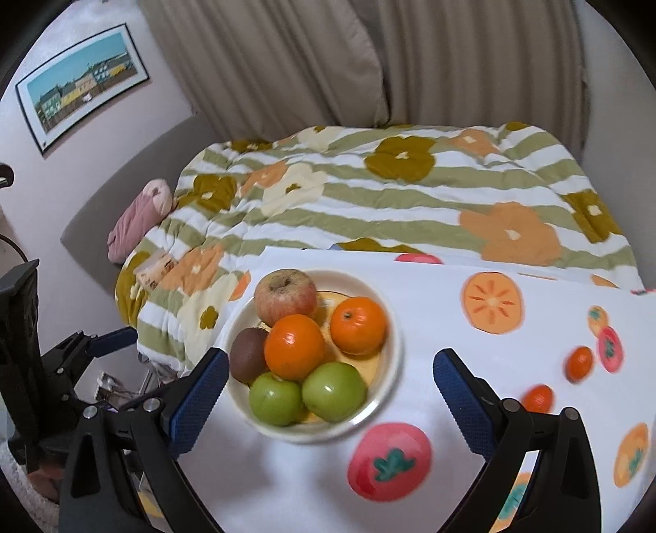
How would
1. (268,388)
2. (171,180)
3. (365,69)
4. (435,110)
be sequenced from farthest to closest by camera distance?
(171,180) → (435,110) → (365,69) → (268,388)

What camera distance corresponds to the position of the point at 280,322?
22.9 cm

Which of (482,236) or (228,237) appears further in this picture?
(228,237)

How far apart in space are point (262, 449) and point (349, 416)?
0.368 feet

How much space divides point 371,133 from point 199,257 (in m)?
0.821

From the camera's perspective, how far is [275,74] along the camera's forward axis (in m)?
0.915

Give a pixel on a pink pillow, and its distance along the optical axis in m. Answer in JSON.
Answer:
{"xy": [137, 216], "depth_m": 0.787}

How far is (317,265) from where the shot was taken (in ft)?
1.210

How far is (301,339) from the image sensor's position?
0.211m

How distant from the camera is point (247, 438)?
0.751 feet

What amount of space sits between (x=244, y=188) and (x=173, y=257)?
0.407 meters

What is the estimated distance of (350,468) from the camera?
0.189m

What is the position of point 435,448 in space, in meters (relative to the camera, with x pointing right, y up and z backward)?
(0.099, -0.156, -0.179)

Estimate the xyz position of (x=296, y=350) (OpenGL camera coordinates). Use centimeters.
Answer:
(-2.7, -6.0, -20.7)

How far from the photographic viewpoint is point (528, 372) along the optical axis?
0.187 metres

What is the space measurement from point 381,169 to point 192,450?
0.882 meters

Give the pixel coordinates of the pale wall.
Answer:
(151, 57)

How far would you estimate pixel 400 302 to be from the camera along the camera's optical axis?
0.939 feet

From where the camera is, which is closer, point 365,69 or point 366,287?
point 366,287
